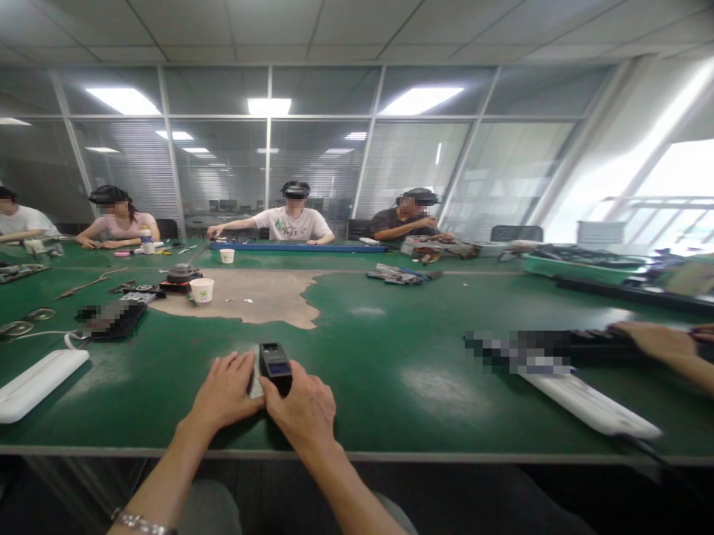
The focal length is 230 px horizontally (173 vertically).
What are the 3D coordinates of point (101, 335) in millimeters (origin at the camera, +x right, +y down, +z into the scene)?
(-554, 213, 350)

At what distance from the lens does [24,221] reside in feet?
3.735

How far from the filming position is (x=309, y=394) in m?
0.325

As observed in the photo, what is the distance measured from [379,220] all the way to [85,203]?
514.1 cm

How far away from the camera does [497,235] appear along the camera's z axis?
10.443 ft

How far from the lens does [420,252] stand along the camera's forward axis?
1597 millimetres

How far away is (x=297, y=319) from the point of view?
2.091 ft

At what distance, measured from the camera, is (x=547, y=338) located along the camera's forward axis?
753 millimetres

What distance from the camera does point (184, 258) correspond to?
1.041 metres

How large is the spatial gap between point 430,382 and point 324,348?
202mm

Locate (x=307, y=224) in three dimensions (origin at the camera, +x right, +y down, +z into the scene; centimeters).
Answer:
(-38.0, -46.8, 190.0)

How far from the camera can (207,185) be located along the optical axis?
6.526 m

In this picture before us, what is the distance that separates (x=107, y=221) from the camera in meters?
1.243

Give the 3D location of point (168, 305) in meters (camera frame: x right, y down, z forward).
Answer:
(-0.541, 0.156, 0.547)

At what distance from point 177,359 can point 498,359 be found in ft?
2.336
